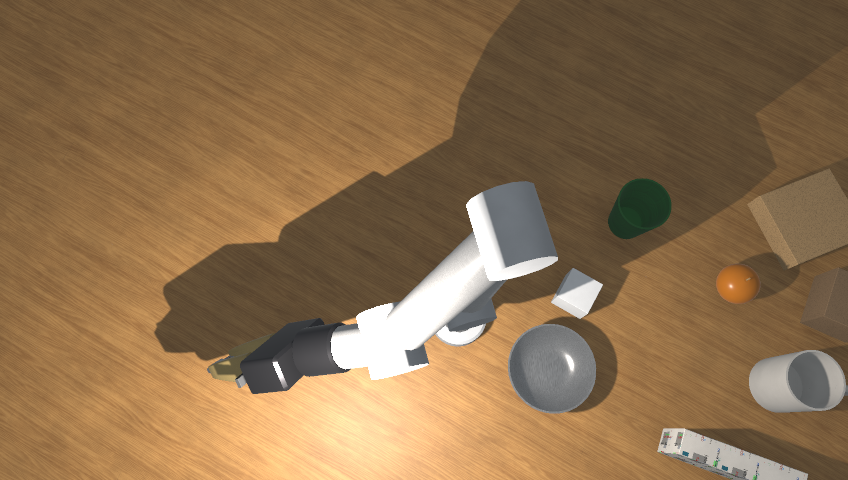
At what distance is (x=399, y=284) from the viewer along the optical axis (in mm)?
1138

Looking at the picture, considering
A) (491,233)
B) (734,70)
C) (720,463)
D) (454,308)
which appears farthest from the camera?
(734,70)

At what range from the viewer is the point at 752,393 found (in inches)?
43.10

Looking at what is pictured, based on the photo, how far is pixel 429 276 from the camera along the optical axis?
70.9 centimetres

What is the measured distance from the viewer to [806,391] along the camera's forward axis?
42.66 inches

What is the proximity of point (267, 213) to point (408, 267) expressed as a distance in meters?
0.260

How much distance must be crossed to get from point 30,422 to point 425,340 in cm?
71.8

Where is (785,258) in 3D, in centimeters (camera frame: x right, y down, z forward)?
(60.3, 3.1, 113.6)

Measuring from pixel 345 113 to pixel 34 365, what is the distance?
2.163 feet

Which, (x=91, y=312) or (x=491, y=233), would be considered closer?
(x=491, y=233)

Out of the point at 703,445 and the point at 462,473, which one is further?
the point at 462,473

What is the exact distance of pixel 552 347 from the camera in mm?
1108

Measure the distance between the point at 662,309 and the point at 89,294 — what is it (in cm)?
95.0

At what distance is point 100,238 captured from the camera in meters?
1.152

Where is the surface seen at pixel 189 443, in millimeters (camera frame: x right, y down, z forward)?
(-367, 318, 1065)

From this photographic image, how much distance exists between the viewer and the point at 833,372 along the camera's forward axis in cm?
101.4

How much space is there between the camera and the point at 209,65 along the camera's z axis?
4.074 ft

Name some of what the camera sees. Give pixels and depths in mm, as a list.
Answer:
- block (577, 293): 1082 mm
- mug (804, 379): 1091 mm
